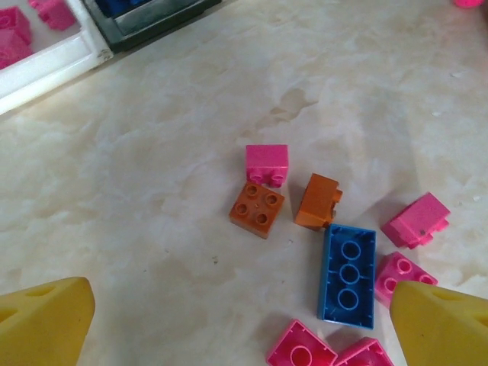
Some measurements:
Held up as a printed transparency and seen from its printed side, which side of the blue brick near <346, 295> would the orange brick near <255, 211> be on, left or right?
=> left
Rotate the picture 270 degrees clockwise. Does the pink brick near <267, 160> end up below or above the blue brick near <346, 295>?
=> below
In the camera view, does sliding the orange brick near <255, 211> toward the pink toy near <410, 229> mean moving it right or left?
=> right
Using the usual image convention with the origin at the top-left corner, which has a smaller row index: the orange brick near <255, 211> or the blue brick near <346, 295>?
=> the orange brick
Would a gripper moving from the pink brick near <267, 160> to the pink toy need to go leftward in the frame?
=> no
